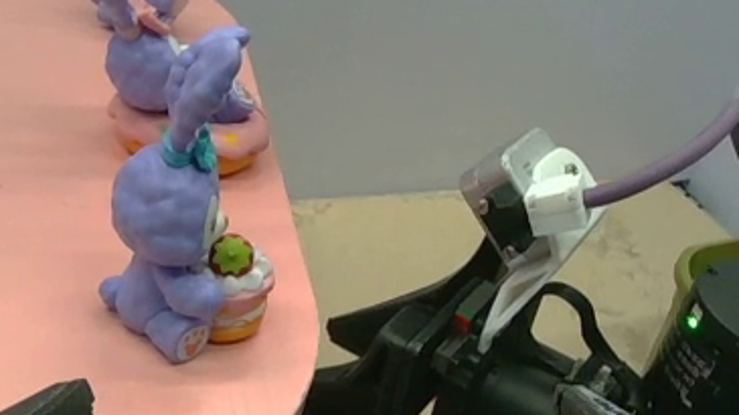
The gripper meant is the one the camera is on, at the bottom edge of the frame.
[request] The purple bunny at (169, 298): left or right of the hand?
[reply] Left
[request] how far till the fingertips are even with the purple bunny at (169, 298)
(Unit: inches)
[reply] About 2.2 inches
